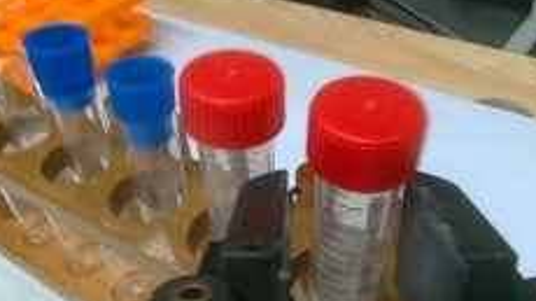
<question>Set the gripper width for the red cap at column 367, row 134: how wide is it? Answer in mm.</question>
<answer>About 16mm</answer>
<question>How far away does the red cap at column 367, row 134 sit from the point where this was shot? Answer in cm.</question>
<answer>About 6.9cm</answer>
